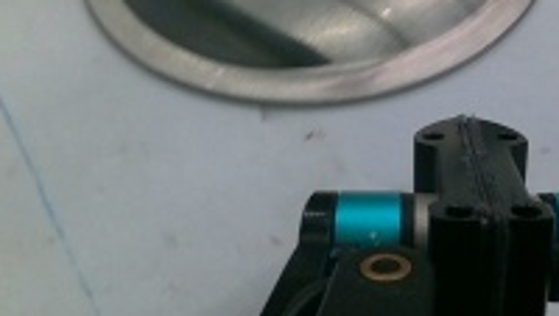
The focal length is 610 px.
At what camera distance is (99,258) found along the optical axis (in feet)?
0.48

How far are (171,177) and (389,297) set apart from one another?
0.10m

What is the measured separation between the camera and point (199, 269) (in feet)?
0.46

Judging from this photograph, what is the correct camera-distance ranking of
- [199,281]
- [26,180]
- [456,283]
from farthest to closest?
[26,180], [199,281], [456,283]

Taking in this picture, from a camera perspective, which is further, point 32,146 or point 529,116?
point 32,146

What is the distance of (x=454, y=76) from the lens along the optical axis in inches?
6.15

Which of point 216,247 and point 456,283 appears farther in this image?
point 216,247

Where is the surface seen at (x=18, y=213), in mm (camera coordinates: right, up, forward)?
(-59, -13, 156)

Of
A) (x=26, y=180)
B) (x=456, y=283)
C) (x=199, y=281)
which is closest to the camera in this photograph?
(x=456, y=283)

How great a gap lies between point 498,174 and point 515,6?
10.4 centimetres

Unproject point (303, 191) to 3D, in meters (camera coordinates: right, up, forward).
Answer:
(0.006, -0.008, 0.146)

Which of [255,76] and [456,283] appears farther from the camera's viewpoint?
[255,76]

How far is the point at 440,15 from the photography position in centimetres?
16.4

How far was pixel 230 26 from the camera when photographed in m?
0.17

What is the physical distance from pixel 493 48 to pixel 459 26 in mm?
11

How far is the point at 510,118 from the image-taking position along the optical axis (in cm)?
14.6

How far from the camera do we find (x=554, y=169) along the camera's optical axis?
0.448 ft

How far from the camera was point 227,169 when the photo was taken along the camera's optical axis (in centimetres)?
15.3

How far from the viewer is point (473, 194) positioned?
0.07 metres

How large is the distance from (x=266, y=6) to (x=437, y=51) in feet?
0.16

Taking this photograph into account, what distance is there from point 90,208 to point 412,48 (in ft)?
0.29

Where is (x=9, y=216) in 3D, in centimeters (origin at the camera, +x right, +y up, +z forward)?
(-6.1, -1.3, 15.6)
